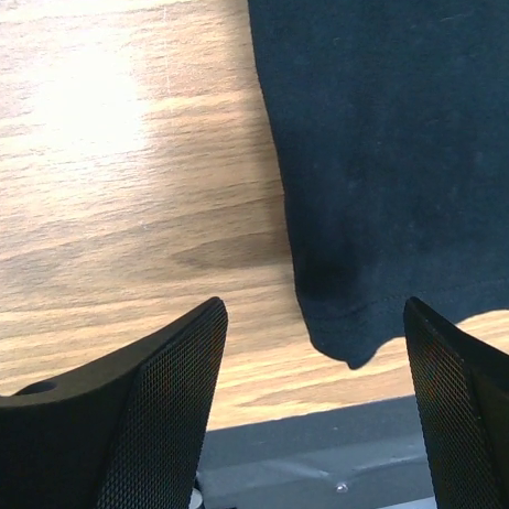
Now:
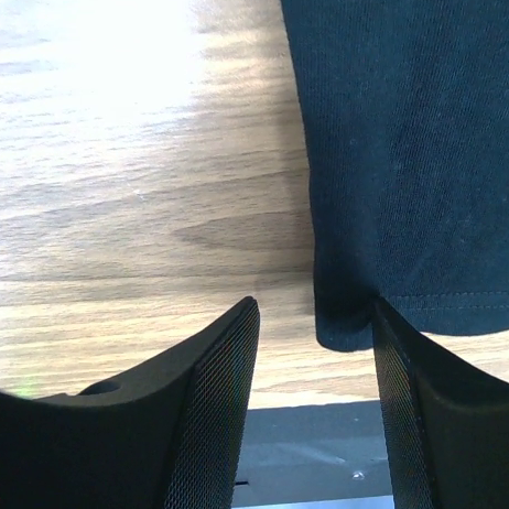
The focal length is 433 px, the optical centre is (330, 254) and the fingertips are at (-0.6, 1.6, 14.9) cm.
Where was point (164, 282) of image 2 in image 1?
[161, 303]
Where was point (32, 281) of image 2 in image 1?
[42, 310]
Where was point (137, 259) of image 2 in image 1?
[138, 283]
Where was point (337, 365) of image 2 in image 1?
[315, 372]
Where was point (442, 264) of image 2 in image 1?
[397, 267]
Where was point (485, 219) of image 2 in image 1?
[425, 225]
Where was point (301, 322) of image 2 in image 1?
[282, 332]
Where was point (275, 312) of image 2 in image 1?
[258, 324]
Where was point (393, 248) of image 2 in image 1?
[357, 255]
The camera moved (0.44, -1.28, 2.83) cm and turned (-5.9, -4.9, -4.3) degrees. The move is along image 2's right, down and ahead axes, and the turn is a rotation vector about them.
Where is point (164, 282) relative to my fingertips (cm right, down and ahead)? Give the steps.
In image 1: (161, 303)
Lens distortion: small
Without the rotation = (161, 303) rotated by (5.9, 4.9, 4.3) degrees = (202, 246)
Disparity in x = 202 - 164 = 38 px
Pixels from centre = 202 - 330 = -128 px
Depth = (focal length * move right - pixels from centre * move ahead) / disparity = (433 * 0.44 - (-128) * 2.83) / 38 = (190.52 - (-362.24)) / 38 = 552.76 / 38 = 14.5 cm
Right of the camera = (x - centre x) * depth / focal length = (164 - 330) * 14.5 / 433 = -5.6 cm
Down from the camera = (y - centre y) * depth / focal length = (282 - 254) * 14.5 / 433 = 0.9 cm
From the fingertips = (right, down, depth) - fingertips = (-5.6, 0.9, 14.5) - (-0.6, 1.6, 14.9) = (-5.0, -0.7, -0.4) cm
Between the fingers? no
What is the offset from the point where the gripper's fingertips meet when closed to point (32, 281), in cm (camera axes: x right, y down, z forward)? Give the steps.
In image 1: (42, 310)
Lens distortion: small
Without the rotation = (42, 310) rotated by (5.9, 4.9, 4.3) degrees = (92, 244)
Disparity in x = 92 - 32 = 60 px
Pixels from centre = 92 - 330 = -238 px
Depth = (focal length * move right - pixels from centre * move ahead) / disparity = (433 * 0.44 - (-238) * 2.83) / 60 = (190.52 - (-673.54)) / 60 = 864.06 / 60 = 14.4 cm
Right of the camera ≈ -10.1 cm
Down from the camera ≈ 0.9 cm
From the fingertips = (right, down, depth) - fingertips = (-10.1, 0.9, 14.4) - (-0.6, 1.6, 14.9) = (-9.5, -0.7, -0.5) cm
Between the fingers? no
